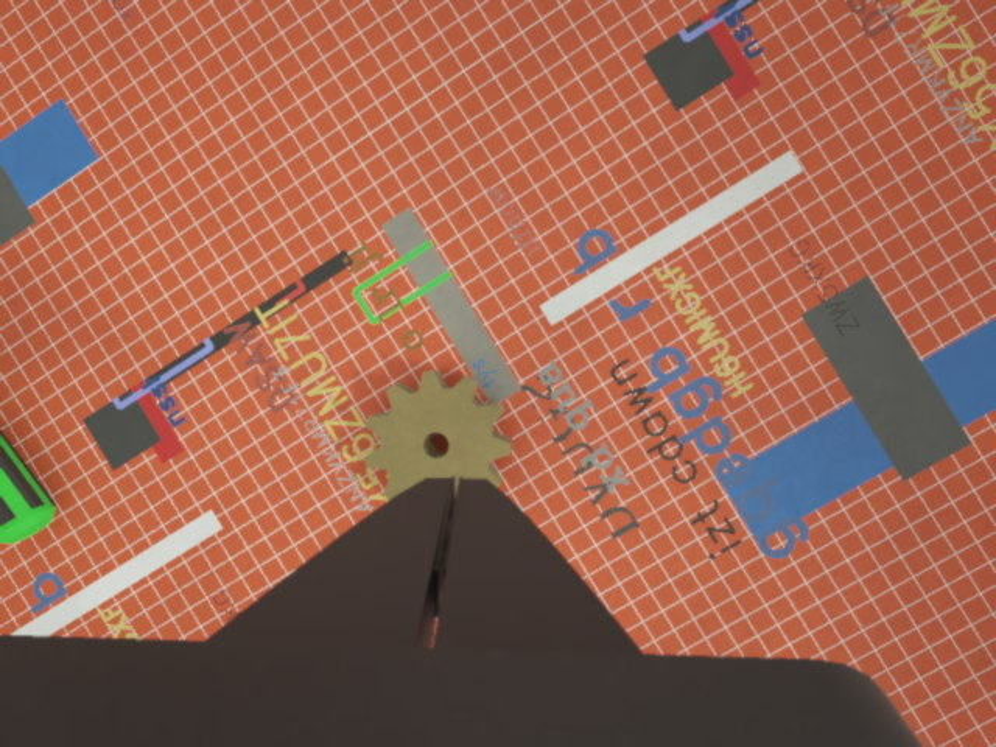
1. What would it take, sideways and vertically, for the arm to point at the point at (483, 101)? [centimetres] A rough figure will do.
0 centimetres to the right and 9 centimetres up
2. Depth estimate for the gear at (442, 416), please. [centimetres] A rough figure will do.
about 21 centimetres
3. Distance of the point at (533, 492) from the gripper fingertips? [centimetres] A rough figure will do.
about 10 centimetres
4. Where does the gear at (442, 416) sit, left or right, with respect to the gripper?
left
